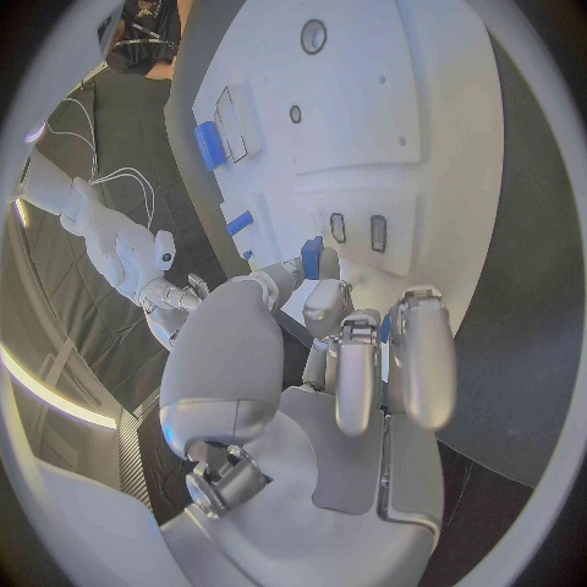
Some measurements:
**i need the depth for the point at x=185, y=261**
approximately 0.988 meters

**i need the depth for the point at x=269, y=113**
approximately 0.118 meters

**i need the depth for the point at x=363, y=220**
approximately 0.114 meters

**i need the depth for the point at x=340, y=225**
approximately 0.130 meters

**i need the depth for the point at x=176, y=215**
approximately 0.827 meters

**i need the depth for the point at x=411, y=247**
approximately 0.097 meters

